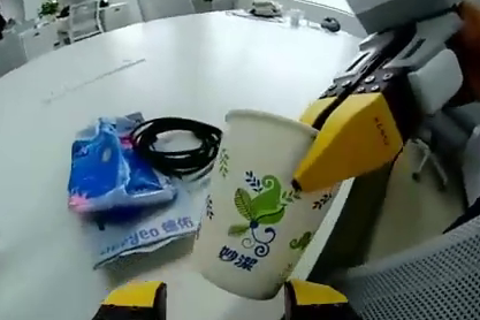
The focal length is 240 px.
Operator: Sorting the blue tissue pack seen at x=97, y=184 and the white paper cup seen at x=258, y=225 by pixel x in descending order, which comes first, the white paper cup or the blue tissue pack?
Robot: the white paper cup
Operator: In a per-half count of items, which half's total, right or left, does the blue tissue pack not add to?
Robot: right
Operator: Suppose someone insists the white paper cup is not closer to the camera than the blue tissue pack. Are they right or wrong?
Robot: wrong
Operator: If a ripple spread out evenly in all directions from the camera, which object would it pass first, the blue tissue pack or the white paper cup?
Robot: the white paper cup
